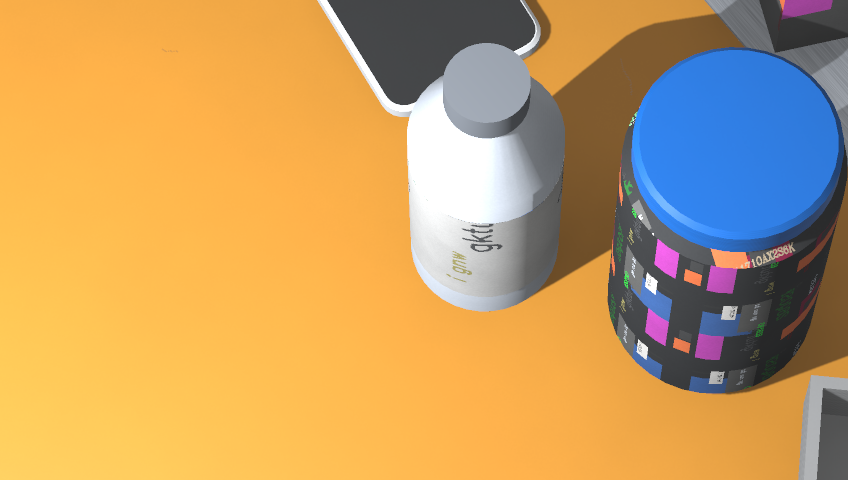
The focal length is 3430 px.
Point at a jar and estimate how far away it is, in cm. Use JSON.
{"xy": [724, 219], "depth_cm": 114.0}
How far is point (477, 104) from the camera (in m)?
1.165
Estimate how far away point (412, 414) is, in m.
1.274
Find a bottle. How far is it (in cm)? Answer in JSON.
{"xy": [485, 180], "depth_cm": 119.0}
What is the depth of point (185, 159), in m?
1.315
